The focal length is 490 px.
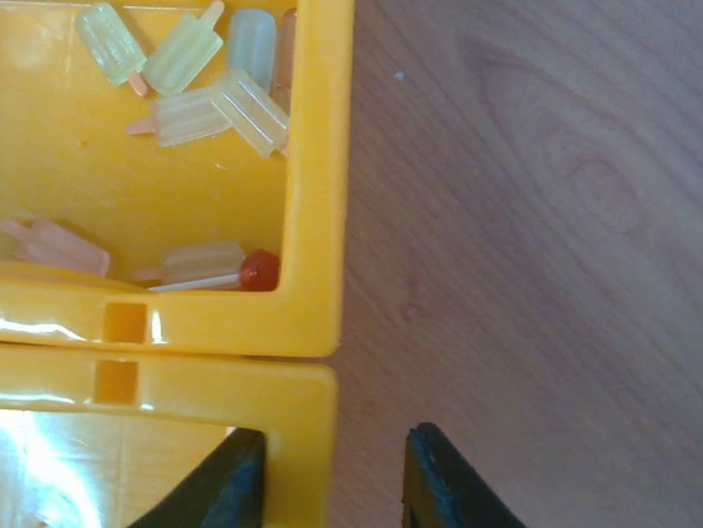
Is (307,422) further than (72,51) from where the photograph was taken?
No

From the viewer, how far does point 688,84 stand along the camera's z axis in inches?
6.49

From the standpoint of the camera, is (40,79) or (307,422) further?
(40,79)

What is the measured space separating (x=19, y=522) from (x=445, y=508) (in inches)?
4.95

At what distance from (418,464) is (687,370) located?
0.382 feet

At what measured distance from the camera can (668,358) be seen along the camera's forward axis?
153 millimetres

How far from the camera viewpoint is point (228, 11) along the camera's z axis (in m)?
0.164

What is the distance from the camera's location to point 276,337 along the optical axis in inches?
3.06

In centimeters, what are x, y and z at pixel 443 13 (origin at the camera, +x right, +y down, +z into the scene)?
(3.1, -8.5, 16.8)

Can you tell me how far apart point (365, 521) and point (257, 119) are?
131 mm

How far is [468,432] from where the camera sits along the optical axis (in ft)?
0.495

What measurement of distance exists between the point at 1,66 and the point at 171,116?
0.063m

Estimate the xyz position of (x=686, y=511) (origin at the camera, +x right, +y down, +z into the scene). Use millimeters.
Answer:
(101, 75, 148)

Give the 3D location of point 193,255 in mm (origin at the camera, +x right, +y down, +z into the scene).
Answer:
(-50, -3, 154)

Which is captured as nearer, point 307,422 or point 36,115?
point 307,422

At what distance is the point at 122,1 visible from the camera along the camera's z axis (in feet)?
0.539

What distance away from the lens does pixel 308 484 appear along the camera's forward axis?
7.6 centimetres

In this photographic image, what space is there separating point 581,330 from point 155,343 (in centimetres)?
13.0

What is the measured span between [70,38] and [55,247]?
7.3cm

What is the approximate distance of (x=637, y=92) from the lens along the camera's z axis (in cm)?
16.5

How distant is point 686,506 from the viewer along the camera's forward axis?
148 millimetres
